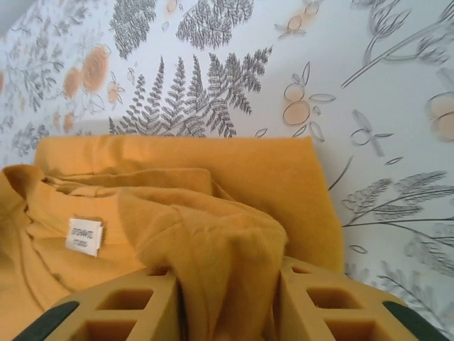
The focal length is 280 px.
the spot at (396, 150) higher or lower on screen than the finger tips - Higher
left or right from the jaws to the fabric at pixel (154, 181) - Left
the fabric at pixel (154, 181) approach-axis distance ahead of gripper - 6.1cm
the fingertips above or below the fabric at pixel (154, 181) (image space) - Below
